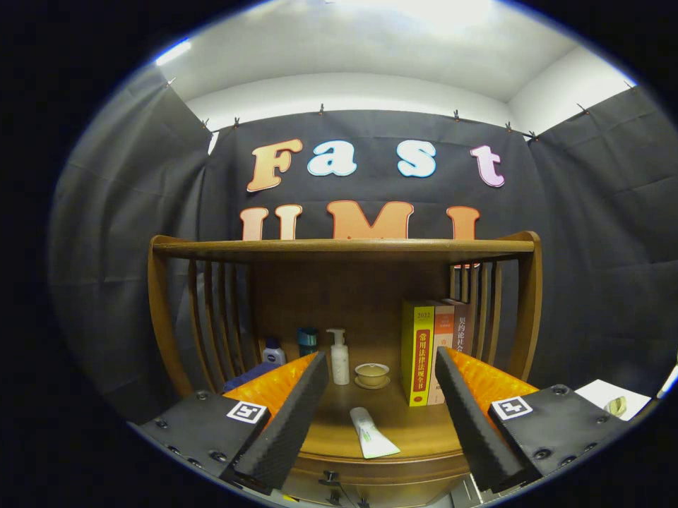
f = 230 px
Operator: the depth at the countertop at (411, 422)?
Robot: around 13.6 in
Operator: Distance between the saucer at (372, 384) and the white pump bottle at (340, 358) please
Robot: around 4.6 in
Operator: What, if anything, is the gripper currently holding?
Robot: Nothing; the jaws are open and empty.
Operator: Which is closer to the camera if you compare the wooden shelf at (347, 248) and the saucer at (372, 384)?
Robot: the wooden shelf
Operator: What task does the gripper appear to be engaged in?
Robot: The gripper appears to be approaching items on a wooden shelf, possibly to pick one up.
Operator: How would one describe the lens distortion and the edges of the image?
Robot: Strong fisheye distortion with black corners.
